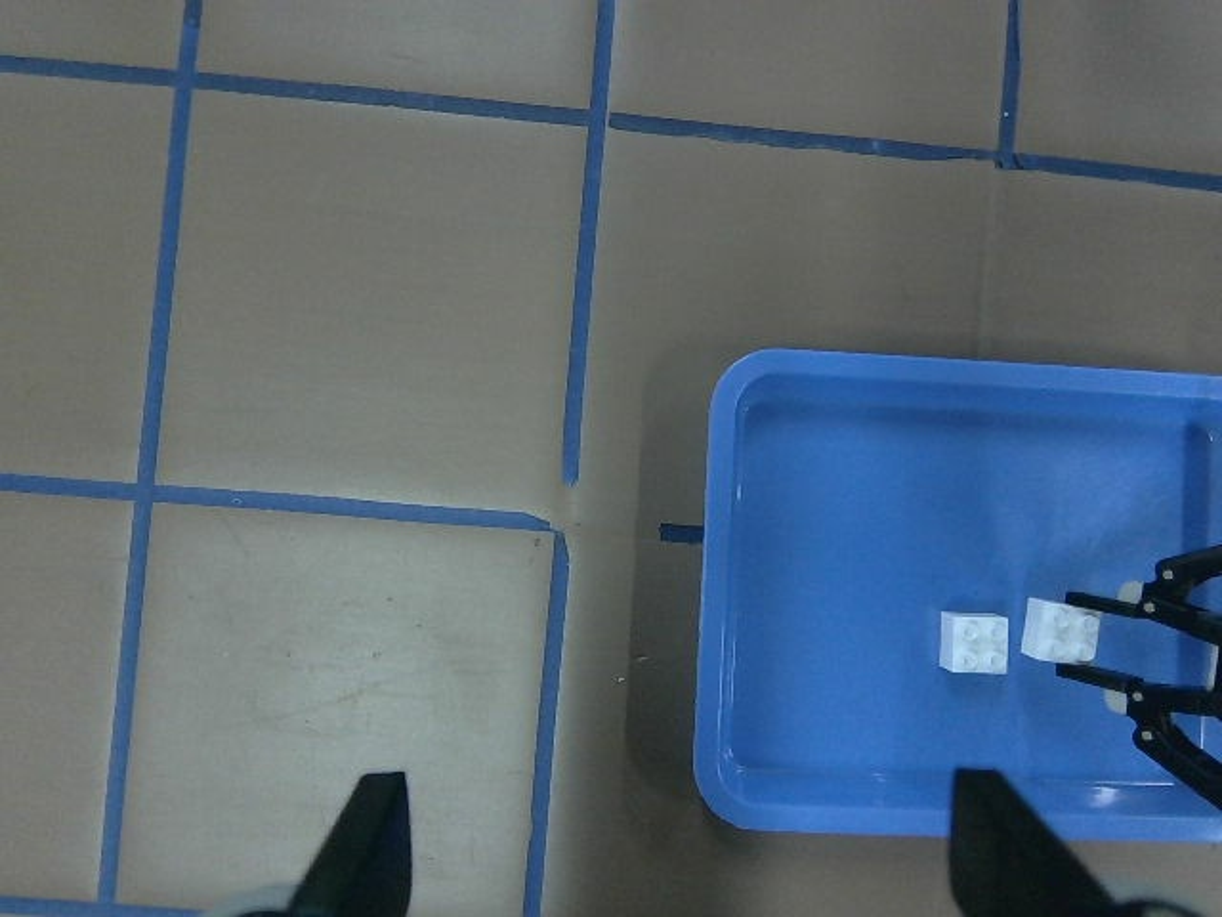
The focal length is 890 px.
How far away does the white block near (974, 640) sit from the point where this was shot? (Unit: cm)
Somewhere near 50.8 centimeters.
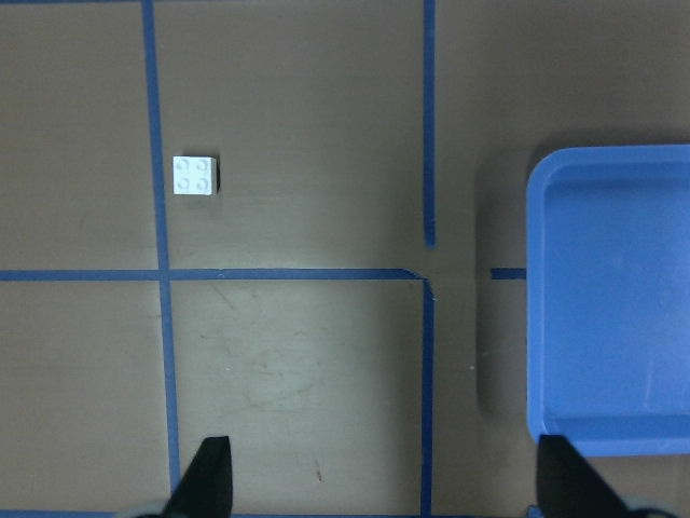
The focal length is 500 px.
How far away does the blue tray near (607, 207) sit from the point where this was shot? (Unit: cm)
Somewhere near 44.6 centimeters.
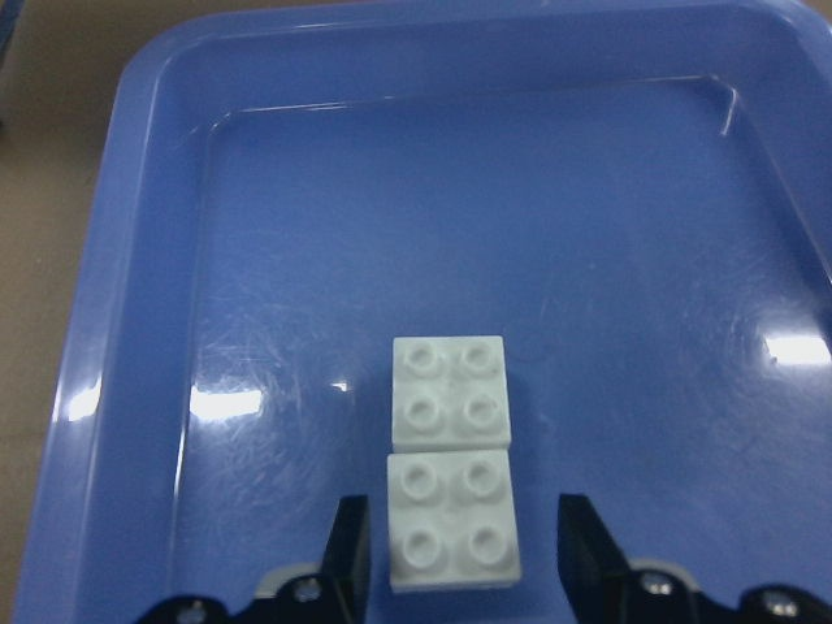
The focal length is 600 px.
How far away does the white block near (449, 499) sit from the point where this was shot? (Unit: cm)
Somewhere near 15.5 centimeters.
